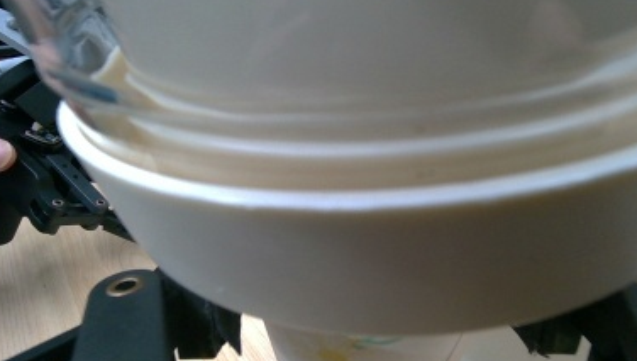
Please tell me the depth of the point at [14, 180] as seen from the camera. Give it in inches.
9.0 inches
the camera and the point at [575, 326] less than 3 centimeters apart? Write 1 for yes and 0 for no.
0
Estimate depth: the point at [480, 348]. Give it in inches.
8.0 inches
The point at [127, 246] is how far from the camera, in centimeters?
31.0 centimeters
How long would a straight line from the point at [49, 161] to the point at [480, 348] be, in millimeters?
276 millimeters
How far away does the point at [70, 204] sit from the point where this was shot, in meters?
0.227 meters
